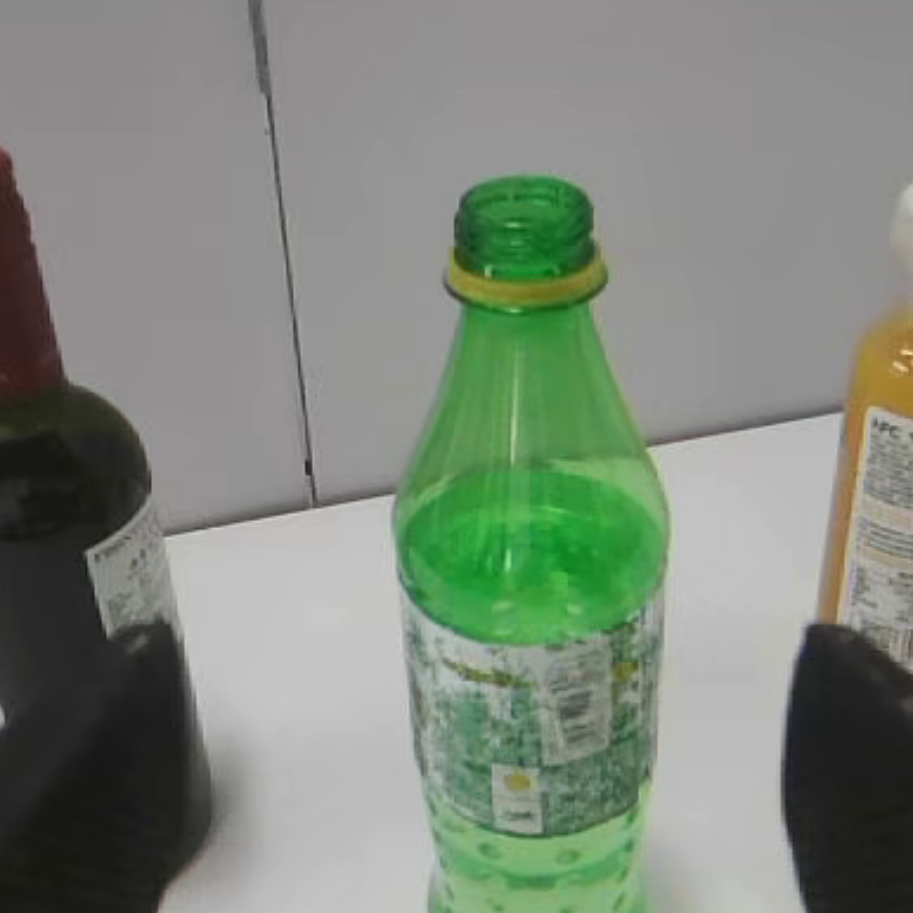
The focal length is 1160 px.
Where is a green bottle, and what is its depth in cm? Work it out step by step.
Location: (531, 500)
Opposite edges: (403, 590), (661, 590)
Size in the image = 661 − 403 = 258 px
True size ≈ 5.4 cm
Distance from the camera = focal length × true size / size in the image = 1160 × 5.4 / 258 = 24.3 cm
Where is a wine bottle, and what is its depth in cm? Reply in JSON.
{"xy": [36, 519], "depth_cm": 28.8}
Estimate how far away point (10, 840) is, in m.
0.079
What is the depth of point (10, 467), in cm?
28.2
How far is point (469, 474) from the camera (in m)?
0.228
